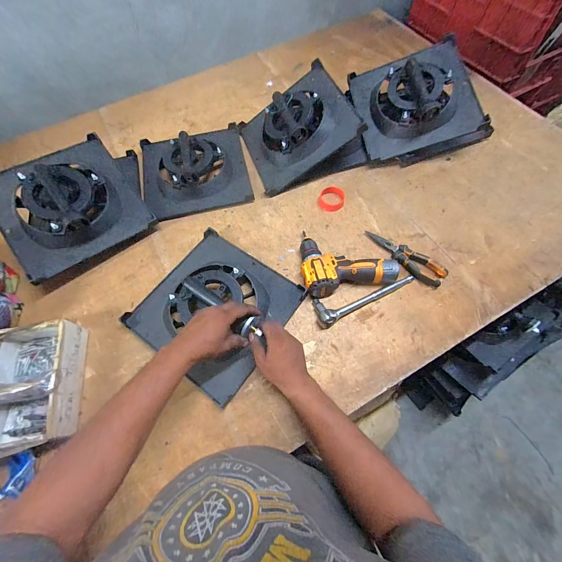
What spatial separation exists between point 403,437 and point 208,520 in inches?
47.78

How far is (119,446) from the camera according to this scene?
0.324 metres

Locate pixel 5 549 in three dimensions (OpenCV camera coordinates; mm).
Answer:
(-234, 228, 232)

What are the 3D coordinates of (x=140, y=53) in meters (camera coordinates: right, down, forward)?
(-0.453, -0.731, 0.880)

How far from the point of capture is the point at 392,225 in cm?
70.5

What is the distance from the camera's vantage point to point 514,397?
1262 millimetres

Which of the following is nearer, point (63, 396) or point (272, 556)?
point (272, 556)

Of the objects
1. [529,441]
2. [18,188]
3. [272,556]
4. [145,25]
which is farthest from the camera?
[529,441]

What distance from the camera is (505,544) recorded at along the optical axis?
1.075 metres

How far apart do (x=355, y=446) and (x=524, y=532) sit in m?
1.328

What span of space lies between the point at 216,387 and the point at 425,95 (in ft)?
2.712

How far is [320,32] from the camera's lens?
105.2cm

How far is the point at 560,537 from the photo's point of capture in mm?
1066

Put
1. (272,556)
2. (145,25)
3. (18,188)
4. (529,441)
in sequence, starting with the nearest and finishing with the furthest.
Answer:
(272,556)
(18,188)
(145,25)
(529,441)

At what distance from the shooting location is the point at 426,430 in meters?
1.204

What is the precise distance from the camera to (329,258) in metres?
0.627

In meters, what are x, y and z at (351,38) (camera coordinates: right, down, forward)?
(0.266, -0.917, 1.033)

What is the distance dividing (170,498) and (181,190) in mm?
671

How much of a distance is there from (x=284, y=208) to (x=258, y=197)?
81 mm

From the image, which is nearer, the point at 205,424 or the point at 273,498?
the point at 273,498

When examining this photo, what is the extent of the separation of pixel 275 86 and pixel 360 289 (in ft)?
2.620

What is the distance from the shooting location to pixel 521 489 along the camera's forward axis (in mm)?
1134

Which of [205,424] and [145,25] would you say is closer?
[205,424]
